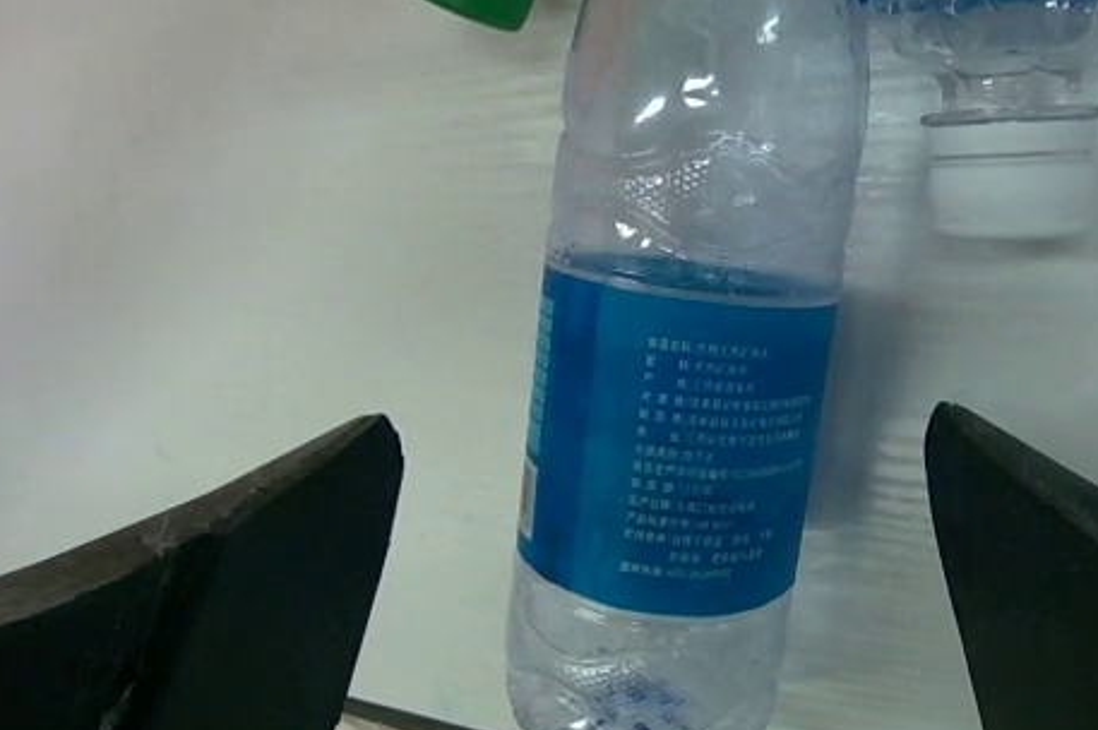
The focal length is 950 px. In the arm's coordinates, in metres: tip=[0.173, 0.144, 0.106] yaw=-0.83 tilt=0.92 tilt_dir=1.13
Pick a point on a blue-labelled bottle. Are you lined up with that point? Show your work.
Blue-labelled bottle: pixel (690, 351)
Going straight down, the gripper lands at: (753, 401)
Gap right in the picture ≈ -0.008 m
Gap up in the picture ≈ 0.010 m
Picture right, in the arm's axes = (cos(yaw), sin(yaw)) = (cos(-0.83), sin(-0.83)) = (0.675, -0.738)
Picture up, in the arm's axes = (-sin(yaw), cos(yaw)) = (0.738, 0.675)
Move = gap right · picture right + gap up · picture up = -0.008 · (0.675, -0.738) + 0.010 · (0.738, 0.675) = (0.002, 0.013) m
New position = tip + move = (0.173, 0.144) + (0.002, 0.013) = (0.175, 0.157) m
Length of the move = √(0.002² + 0.013²) = 0.013 m
Lined up (within 0.02 m)? 0.013 < 0.02, so yes
